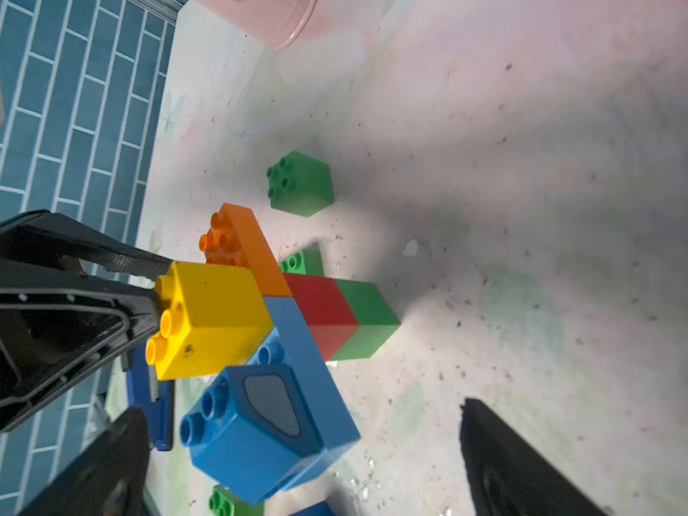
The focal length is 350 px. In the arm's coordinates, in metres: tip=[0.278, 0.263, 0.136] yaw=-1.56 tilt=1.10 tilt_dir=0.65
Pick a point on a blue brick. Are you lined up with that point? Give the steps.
Blue brick: pixel (254, 434)
Where the gripper would land, going straight down: (495, 388)
Offset right in the image ~ -0.024 m
Offset up in the image ~ -0.008 m
Image right, in the arm's axes = (cos(yaw), sin(yaw)) = (cos(-1.56), sin(-1.56)) = (0.011, -1.000)
Image up, in the arm's axes = (-sin(yaw), cos(yaw)) = (1.000, 0.011)
Move = offset right * image right + offset up * image up = -0.024 * (0.011, -1.000) + (-0.008) * (1.000, 0.011) = (-0.008, 0.024) m
Target = tip + move = (0.278, 0.263) + (-0.008, 0.024) = (0.270, 0.287) m
Length of the move = sqrt((-0.008)**2 + 0.024**2) = 0.025 m
Lined up (within 0.02 m)? 0.025 >= 0.02, so no
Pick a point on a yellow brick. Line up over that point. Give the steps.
Yellow brick: pixel (213, 321)
Where the gripper would land, going straight down: (495, 388)
Offset right in the image ~ -0.046 m
Offset up in the image ~ 0.025 m
Image right, in the arm's axes = (cos(yaw), sin(yaw)) = (cos(-1.56), sin(-1.56)) = (0.011, -1.000)
Image up, in the arm's axes = (-sin(yaw), cos(yaw)) = (1.000, 0.011)
Move = offset right * image right + offset up * image up = -0.046 * (0.011, -1.000) + 0.025 * (1.000, 0.011) = (0.024, 0.046) m
Target = tip + move = (0.278, 0.263) + (0.024, 0.046) = (0.302, 0.309) m
Length of the move = sqrt(0.024**2 + 0.046**2) = 0.052 m
Lined up to begin with (within 0.02 m)? 0.052 >= 0.02, so no
